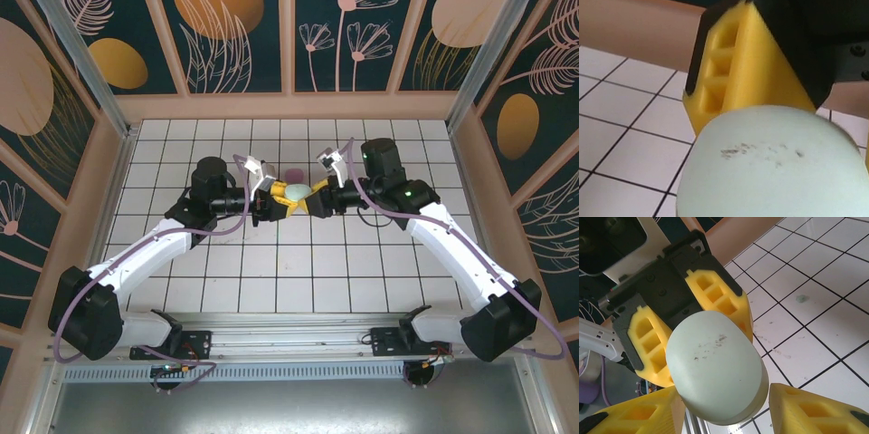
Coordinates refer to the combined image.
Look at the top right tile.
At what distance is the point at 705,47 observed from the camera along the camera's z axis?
13.7cm

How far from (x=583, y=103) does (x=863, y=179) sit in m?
0.58

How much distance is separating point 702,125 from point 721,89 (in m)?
0.01

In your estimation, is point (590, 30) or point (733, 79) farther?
point (590, 30)

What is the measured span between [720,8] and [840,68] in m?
0.06

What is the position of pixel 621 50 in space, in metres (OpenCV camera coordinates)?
(-0.212, -0.122, 0.800)

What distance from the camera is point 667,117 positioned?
1.949 ft

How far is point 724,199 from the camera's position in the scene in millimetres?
67

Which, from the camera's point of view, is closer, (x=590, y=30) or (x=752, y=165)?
(x=752, y=165)

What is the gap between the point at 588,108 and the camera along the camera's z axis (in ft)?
1.94

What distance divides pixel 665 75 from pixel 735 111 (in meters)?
0.62

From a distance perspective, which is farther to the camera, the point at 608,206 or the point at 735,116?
the point at 608,206

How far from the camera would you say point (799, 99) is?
14.8 centimetres

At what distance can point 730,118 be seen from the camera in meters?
0.09

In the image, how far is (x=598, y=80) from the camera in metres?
0.66

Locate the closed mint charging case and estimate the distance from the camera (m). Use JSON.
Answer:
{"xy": [778, 202], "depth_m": 0.066}

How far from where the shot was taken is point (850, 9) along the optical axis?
13.8cm

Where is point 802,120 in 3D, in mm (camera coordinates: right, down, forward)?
(19, 3, 87)
